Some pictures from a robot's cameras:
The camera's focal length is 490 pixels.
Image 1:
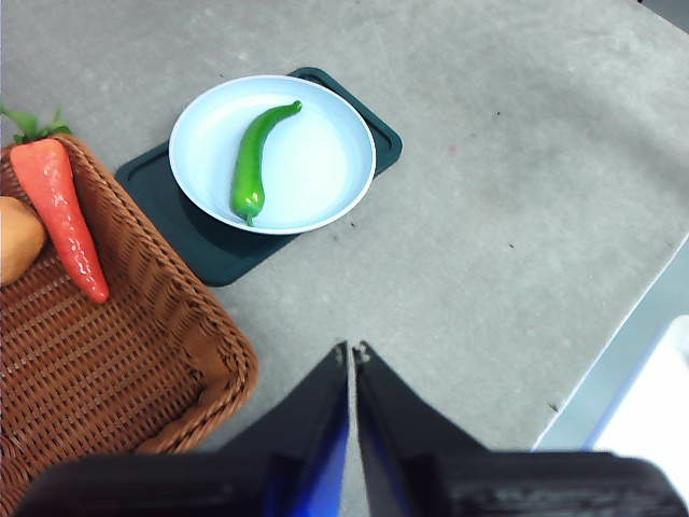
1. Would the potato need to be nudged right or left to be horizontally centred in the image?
right
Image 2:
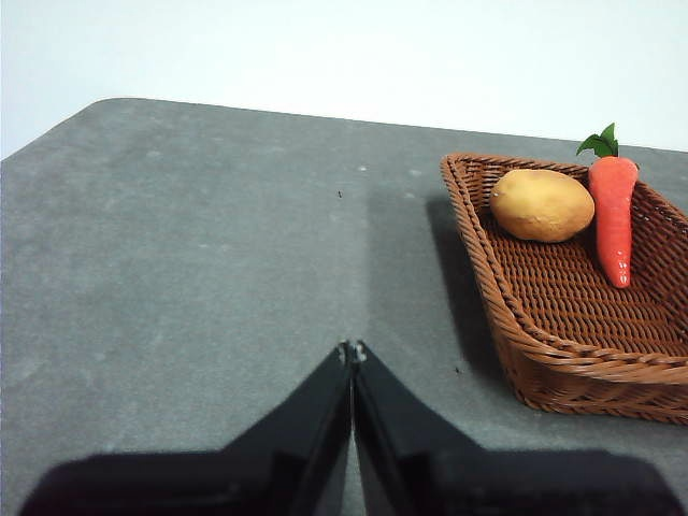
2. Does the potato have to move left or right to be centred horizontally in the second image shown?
left
